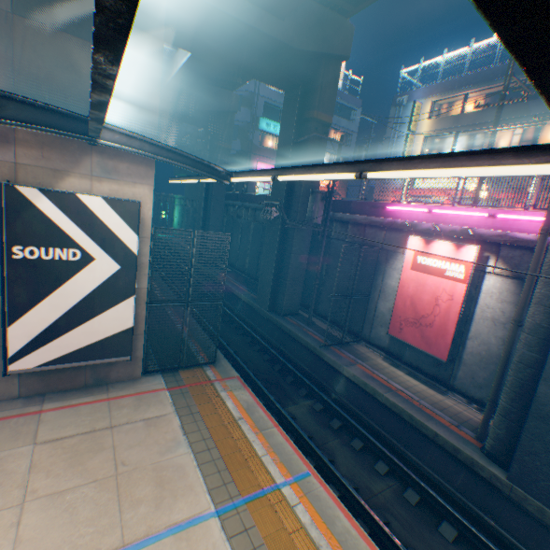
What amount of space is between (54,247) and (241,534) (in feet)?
23.3

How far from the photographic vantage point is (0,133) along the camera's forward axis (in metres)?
6.59

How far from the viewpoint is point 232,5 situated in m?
11.6

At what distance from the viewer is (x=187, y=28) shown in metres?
12.2

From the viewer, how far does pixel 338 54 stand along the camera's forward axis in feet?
47.6

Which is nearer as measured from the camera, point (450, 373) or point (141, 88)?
point (141, 88)

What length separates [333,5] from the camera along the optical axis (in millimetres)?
13770

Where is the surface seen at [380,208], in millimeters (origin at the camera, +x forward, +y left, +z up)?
(14783, -5242, 3296)

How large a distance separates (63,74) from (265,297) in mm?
13443

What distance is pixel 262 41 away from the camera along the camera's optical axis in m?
13.1

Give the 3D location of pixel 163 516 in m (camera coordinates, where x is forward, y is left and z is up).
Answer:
(5.59, 2.06, -4.47)

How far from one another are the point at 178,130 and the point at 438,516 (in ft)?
166

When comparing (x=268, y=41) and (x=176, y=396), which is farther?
(x=268, y=41)

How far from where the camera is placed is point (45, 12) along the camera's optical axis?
21.2ft

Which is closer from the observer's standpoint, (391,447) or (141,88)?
(141,88)

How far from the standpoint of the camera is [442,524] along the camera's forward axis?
24.6 feet

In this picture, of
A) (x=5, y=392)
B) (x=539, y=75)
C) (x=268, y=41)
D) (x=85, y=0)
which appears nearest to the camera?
(x=539, y=75)

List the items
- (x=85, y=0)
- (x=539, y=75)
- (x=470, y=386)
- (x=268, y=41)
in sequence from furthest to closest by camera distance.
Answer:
(x=268, y=41) > (x=470, y=386) > (x=85, y=0) > (x=539, y=75)

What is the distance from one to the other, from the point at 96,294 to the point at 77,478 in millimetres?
3944

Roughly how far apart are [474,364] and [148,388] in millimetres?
11215

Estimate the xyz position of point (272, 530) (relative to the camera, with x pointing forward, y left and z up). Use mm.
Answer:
(5640, 52, -4782)

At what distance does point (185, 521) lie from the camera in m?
5.56

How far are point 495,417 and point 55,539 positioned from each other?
1034cm
